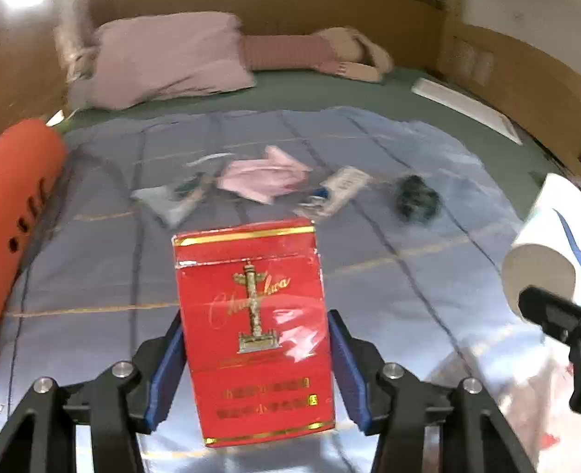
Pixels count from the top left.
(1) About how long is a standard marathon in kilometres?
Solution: A standard marathon is about 42 kilometres long.
(2) I'd like to know which is nearer the camera: the red cigarette pack near (255,318) or the blue striped sheet near (384,280).
Solution: the red cigarette pack
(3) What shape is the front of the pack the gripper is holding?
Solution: Roughly rectangular
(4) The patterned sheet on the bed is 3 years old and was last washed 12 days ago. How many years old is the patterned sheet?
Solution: The patterned sheet is 3 years old.
(5) Camera-wise, the spot at pixel (354,37) or the spot at pixel (275,179), which is closer?
Solution: the spot at pixel (275,179)
(6) At what distance from the camera does the spot at pixel (242,402) appear in centimetres?
Solution: approx. 9.2 cm
(7) More than 28 cm between the camera and the dark crumpled scrap near (417,199)?
Solution: yes
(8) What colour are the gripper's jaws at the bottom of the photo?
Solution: The gripper's jaws are black.
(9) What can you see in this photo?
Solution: A red pack, black gripper jaws, a patterned sheet, pillows, crumpled scraps and a white roll
